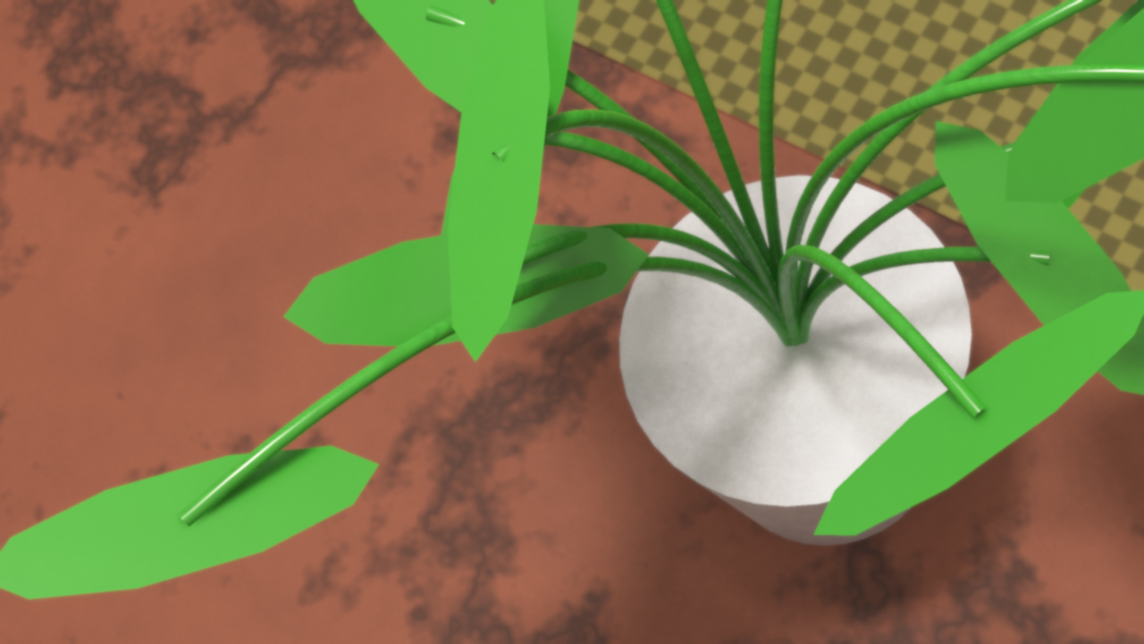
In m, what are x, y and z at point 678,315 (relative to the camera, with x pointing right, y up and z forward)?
(0.032, 0.002, 0.779)

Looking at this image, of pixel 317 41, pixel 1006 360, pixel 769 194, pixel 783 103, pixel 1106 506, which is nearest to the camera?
pixel 1006 360

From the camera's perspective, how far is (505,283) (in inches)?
21.84

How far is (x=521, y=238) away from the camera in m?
0.56

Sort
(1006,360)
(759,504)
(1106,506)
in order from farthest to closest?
(1106,506) → (759,504) → (1006,360)

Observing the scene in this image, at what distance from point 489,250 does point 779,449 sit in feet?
0.71

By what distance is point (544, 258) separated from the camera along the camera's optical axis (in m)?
0.64

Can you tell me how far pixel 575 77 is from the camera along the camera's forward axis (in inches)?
25.54

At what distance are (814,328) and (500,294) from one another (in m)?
0.23

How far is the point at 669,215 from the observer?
896 millimetres

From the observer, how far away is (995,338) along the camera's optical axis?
2.808 feet

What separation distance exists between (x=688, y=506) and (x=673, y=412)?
9.5cm

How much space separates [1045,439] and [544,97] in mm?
331

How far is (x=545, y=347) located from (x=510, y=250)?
332mm

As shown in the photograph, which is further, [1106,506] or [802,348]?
[1106,506]

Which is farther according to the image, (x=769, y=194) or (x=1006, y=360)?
(x=769, y=194)

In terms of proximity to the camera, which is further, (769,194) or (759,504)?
(759,504)

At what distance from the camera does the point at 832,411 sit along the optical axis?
758 millimetres

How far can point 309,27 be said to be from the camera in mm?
952

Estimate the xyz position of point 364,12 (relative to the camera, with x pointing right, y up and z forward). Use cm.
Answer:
(-5.3, 7.8, 65.5)

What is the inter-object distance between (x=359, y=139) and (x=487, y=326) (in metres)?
0.39

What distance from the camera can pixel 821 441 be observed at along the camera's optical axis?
0.76m

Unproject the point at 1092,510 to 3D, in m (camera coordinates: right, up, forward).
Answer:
(0.167, -0.060, 0.829)
